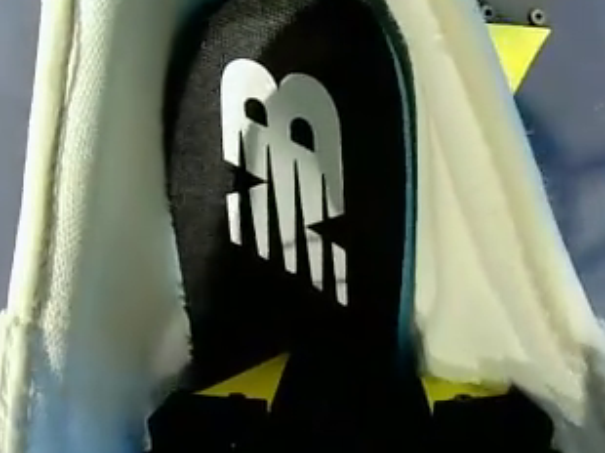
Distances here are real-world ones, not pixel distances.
Now find how far the point at column 566, row 86 is from the point at column 289, row 168. Answer in a sentence.
The point at column 566, row 86 lies at a distance from the point at column 289, row 168 of about 10.1 cm.
I need to know which of the point at column 289, row 168 and the point at column 112, row 241 is farther from the camera. Answer in a sentence.
Checking the point at column 289, row 168 against the point at column 112, row 241, the farther from the camera turns out to be the point at column 289, row 168.
What's the distance between the black insole located at column 287, row 170 and the point at column 16, row 120? Answer in a sentence.
Measured in 3D, the distance from the black insole located at column 287, row 170 to the point at column 16, row 120 is 14.6 cm.
Range to the point at column 566, row 86? Answer in a sentence.
The camera sees the point at column 566, row 86 at a depth of 11.6 cm.
Does the point at column 338, row 237 fall at a range of less than 6 cm from the camera? (yes/no)
no
The point at column 16, row 120 closer than the point at column 266, row 120? (yes/no)
no
